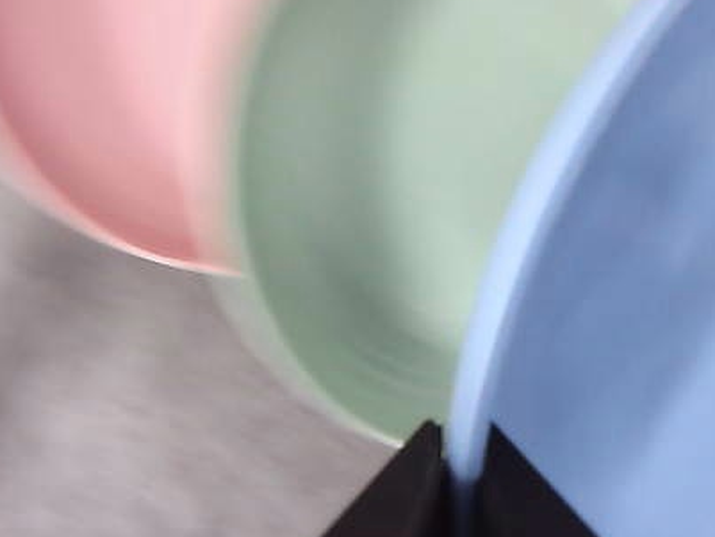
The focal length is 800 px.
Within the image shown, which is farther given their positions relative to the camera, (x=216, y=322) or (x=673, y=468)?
(x=216, y=322)

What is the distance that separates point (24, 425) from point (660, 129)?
414 mm

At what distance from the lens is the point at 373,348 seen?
0.273 metres

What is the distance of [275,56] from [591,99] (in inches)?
5.59

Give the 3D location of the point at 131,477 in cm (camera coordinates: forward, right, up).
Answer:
(42.3, -11.2, -10.4)

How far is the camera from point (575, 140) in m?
0.112

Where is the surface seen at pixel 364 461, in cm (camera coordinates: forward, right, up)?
(35.9, 0.3, -8.5)

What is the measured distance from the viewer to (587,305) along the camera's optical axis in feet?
0.492

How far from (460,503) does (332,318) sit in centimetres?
16.6

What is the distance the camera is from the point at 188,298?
420mm

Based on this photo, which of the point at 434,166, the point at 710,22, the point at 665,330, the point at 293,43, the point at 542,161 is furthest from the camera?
the point at 434,166

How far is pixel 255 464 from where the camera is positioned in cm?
38.7

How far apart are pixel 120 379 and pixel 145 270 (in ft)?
0.188

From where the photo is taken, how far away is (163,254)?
33.0 centimetres

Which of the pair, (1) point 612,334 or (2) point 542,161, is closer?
(2) point 542,161

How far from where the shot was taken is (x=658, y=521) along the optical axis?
0.572 ft

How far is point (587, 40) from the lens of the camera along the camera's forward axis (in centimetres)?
26.7

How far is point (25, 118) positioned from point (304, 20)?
0.510ft

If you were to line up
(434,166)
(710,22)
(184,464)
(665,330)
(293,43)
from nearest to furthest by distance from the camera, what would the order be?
(710,22)
(665,330)
(293,43)
(434,166)
(184,464)

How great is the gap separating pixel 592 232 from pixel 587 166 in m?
0.014

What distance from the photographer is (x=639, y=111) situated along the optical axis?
0.138 metres

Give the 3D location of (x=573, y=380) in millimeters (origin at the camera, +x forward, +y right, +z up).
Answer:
(155, 42, -22)

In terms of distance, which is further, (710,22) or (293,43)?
(293,43)
